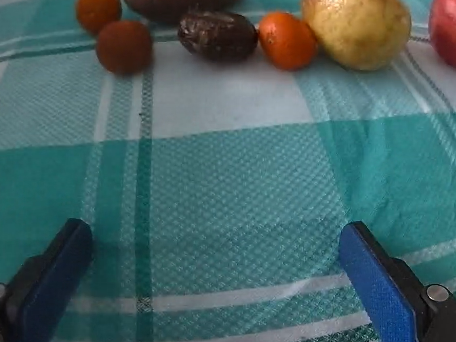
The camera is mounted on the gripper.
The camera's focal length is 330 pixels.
### What length does the dark wrinkled fruit seen at (221, 37) have (cm)? Round it. Number only.
4

### I need the actual distance from the dark wrinkled fruit seen at (221, 37) to the teal checked cloth seen at (215, 338), not the on-screen one. [cm] Round it. Number only.
14

### What's the depth to the teal checked cloth (cm)? Round it. Number only.
9

